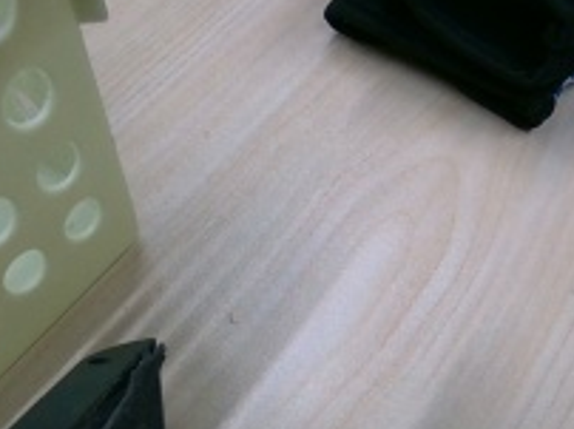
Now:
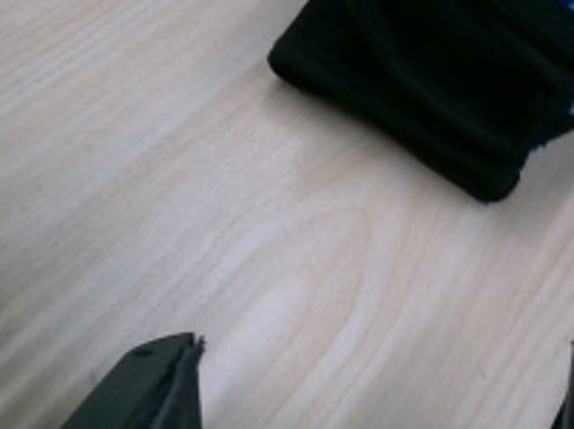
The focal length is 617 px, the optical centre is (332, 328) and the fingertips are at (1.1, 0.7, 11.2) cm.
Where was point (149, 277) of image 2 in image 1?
[267, 233]
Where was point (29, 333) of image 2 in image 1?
[175, 288]
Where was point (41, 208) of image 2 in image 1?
[173, 187]
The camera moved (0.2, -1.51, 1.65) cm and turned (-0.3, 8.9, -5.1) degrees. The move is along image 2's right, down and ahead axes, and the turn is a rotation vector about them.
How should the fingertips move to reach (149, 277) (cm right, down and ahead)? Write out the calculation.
Same point in image 1: (267, 233)
Lens distortion: small
Without the rotation = (267, 233) rotated by (0.3, -8.9, 5.1) degrees = (177, 217)
Shift in y = 217 − 277 = -60 px
Pixels from centre = 217 − 328 = -111 px
Depth = (focal length × move down − pixels from centre × move ahead) ÷ shift = (617 × (-1.51) − (-111) × 1.65) ÷ (-60) = (-931.67 − (-183.15)) ÷ (-60) = -748.52 ÷ (-60) = 12.5 cm
Right of the camera = (x − centre x) × depth ÷ focal length = (149 − 332) × 12.5 ÷ 617 = -3.7 cm
Down from the camera = (y − centre y) × depth ÷ focal length = (277 − 328) × 12.5 ÷ 617 = -1.0 cm
Offset = (right, down, depth) − fingertips = (-3.7, -1.0, 12.5) − (1.1, 0.7, 11.2) = (-4.8, -1.7, 1.3) cm
Between the fingers? no
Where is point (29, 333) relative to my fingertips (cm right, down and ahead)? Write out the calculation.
Same point in image 1: (175, 288)
Lens distortion: small
Without the rotation = (175, 288) rotated by (0.3, -8.9, 5.1) degrees = (73, 264)
Shift in y = 264 − 333 = -69 px
Pixels from centre = 264 − 328 = -64 px
Depth = (focal length × move down − pixels from centre × move ahead) ÷ shift = (617 × (-1.51) − (-64) × 1.65) ÷ (-69) = (-931.67 − (-105.6)) ÷ (-69) = -826.07 ÷ (-69) = 12.0 cm
Right of the camera = (x − centre x) × depth ÷ focal length = (29 − 332) × 12.0 ÷ 617 = -5.9 cm
Down from the camera = (y − centre y) × depth ÷ focal length = (333 − 328) × 12.0 ÷ 617 = 0.1 cm
Offset = (right, down, depth) − fingertips = (-5.9, 0.1, 12.0) − (1.1, 0.7, 11.2) = (-7.0, -0.6, 0.8) cm
Between the fingers? no
